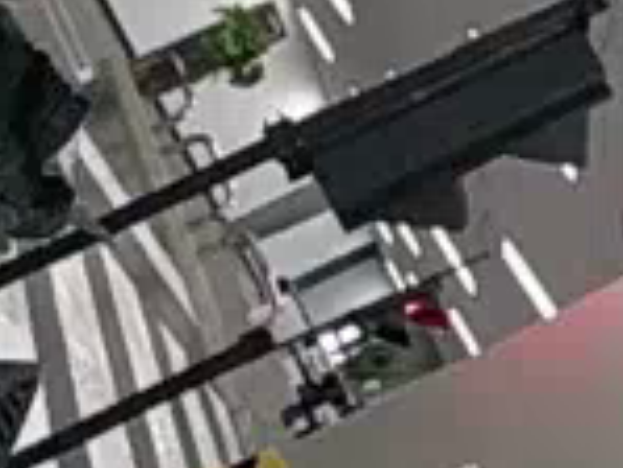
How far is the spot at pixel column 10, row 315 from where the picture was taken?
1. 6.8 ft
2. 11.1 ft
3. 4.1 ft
2
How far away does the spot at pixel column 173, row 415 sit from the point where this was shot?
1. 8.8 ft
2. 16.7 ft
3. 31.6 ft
2
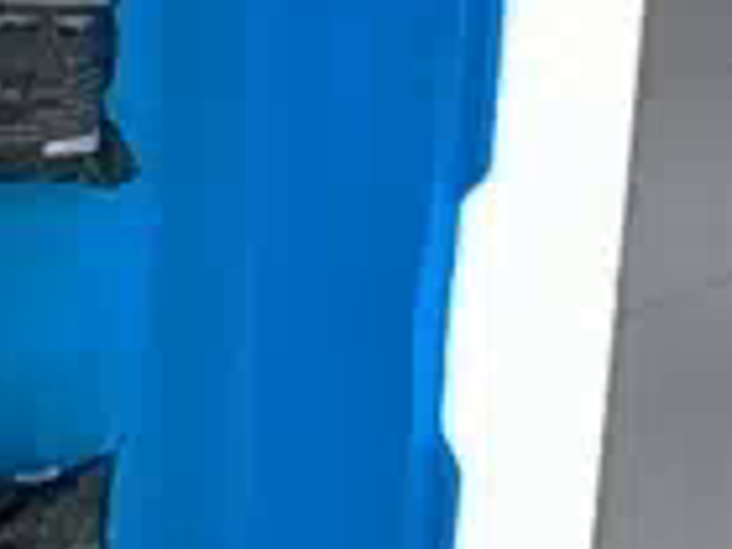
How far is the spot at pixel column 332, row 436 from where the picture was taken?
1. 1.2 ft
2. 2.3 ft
1
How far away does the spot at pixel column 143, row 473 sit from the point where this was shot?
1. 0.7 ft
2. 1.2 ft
2
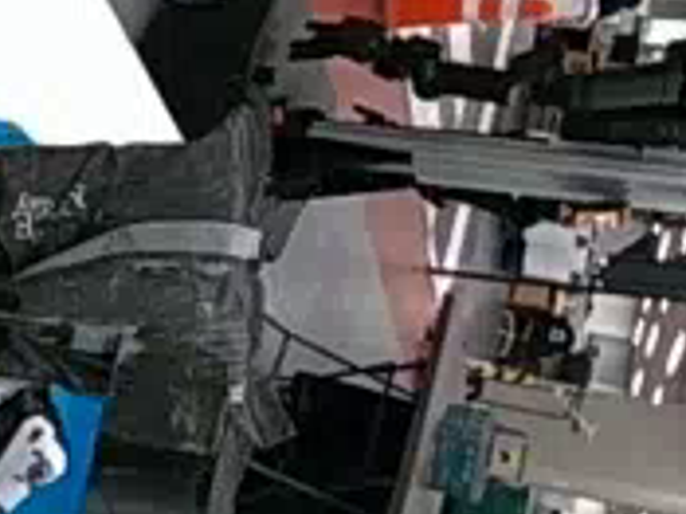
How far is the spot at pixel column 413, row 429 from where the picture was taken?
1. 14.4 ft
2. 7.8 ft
2
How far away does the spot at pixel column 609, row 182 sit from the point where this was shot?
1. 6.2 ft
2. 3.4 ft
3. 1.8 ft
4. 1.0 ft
1
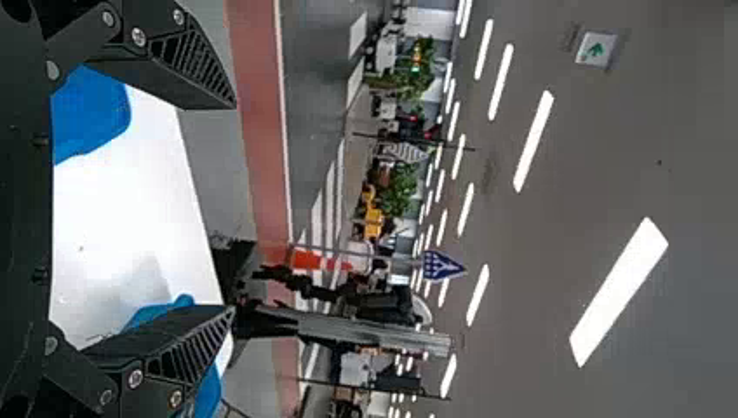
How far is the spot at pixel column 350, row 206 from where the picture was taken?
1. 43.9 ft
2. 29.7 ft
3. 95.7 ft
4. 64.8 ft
2
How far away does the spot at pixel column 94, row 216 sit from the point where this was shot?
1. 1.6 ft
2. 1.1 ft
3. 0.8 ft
1
